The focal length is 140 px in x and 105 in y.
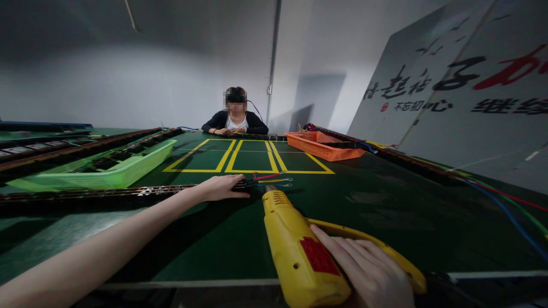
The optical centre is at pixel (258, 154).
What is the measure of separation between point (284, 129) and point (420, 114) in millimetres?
1852

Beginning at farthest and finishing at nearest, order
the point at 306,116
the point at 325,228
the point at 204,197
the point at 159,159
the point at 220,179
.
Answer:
the point at 306,116 > the point at 159,159 > the point at 220,179 > the point at 204,197 > the point at 325,228

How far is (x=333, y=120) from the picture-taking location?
10.809 ft

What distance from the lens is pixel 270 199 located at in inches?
10.89

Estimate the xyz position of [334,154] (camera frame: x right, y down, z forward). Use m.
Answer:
(0.324, 0.000, 0.587)

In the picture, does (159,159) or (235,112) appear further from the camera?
(235,112)

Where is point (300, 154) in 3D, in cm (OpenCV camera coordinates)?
(21.7, -0.1, 73.0)

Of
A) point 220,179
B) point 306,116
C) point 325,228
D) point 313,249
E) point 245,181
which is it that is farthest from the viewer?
point 306,116

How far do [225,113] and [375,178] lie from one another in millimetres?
1248

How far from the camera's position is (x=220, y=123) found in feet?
4.340

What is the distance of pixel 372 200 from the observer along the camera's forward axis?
0.363 metres

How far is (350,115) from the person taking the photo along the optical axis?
3416 millimetres

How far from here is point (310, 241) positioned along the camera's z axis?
0.559ft

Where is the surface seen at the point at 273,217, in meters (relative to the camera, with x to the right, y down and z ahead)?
(0.024, 0.141, 0.229)

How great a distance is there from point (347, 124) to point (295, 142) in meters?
3.607

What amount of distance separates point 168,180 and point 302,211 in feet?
1.275

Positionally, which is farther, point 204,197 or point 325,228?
point 204,197

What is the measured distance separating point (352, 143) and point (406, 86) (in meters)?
1.200

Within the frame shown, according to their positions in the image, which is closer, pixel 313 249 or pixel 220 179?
pixel 313 249

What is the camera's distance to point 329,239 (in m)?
0.181

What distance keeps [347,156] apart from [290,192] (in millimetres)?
432

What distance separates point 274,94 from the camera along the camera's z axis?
246.4 centimetres

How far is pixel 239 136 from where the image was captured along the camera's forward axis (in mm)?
1057
